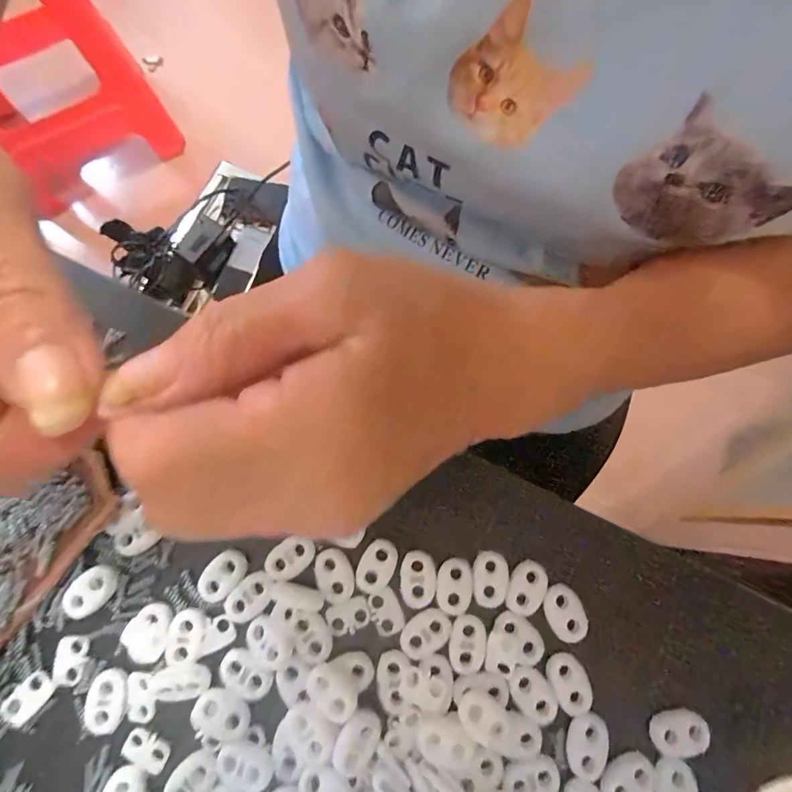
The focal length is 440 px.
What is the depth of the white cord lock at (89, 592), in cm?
18.6
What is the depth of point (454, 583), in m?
0.185
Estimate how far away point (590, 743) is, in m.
0.169
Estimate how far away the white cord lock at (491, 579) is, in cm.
18.9
